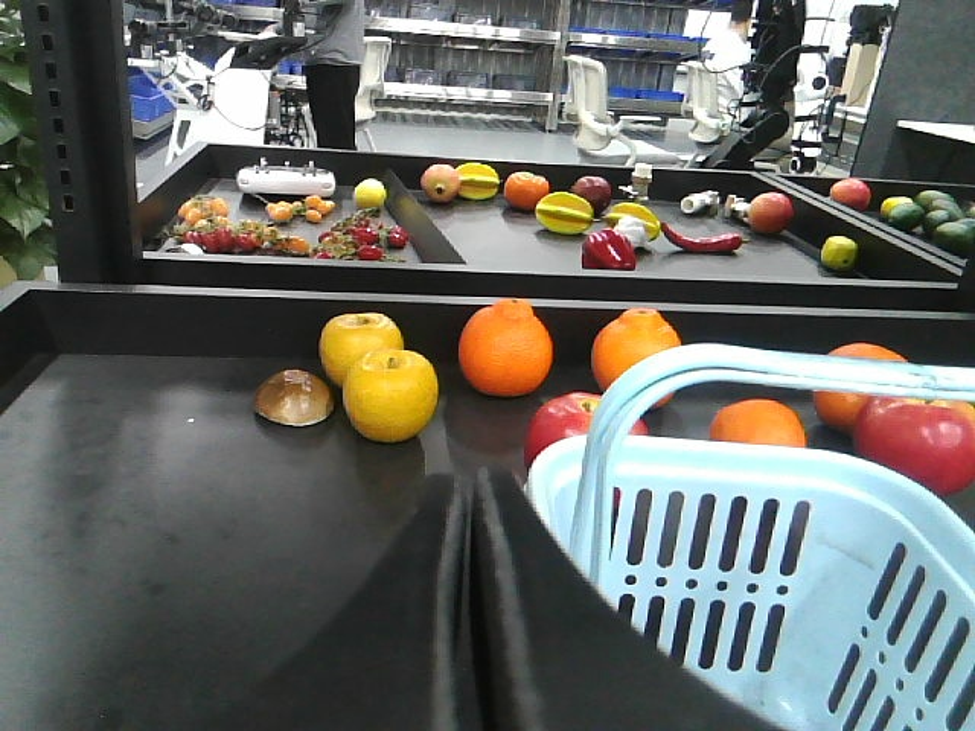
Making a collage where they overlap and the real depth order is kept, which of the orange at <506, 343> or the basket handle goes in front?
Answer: the basket handle
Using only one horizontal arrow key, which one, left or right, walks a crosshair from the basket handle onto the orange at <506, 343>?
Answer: left
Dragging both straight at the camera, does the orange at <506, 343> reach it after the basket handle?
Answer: yes
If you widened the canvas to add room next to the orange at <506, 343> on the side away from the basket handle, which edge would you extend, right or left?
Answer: left
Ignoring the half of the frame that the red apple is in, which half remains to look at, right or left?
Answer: left
